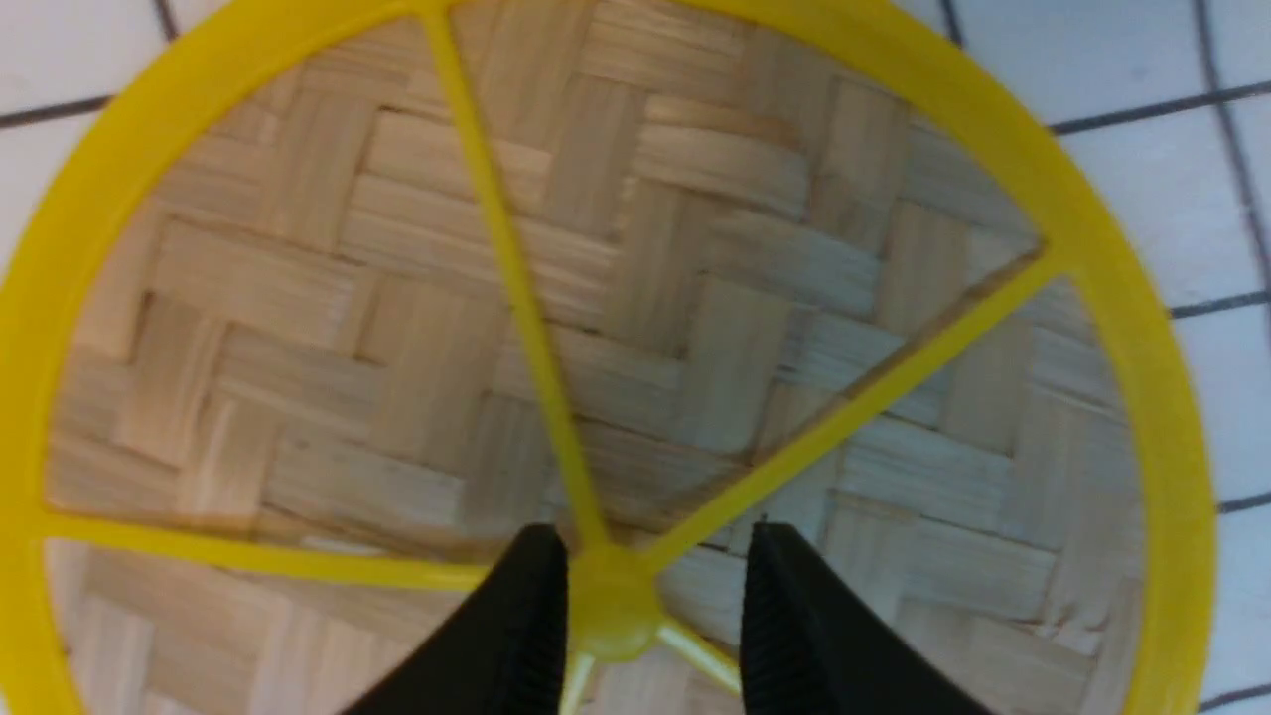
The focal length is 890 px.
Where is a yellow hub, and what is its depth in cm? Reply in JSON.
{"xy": [616, 604], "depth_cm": 15.5}
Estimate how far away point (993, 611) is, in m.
0.162
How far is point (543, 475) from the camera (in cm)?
15.5
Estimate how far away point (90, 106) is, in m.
0.148
